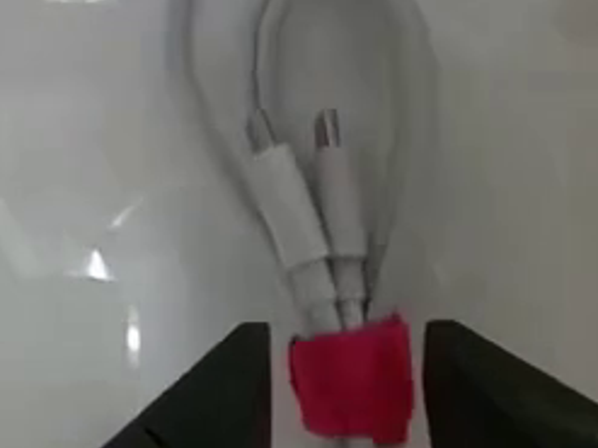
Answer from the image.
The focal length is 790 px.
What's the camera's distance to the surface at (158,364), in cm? 13.7
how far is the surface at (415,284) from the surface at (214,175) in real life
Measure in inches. 1.6
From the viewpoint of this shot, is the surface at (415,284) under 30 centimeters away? yes
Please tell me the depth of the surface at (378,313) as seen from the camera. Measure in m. 0.127
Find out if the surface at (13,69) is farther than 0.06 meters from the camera yes
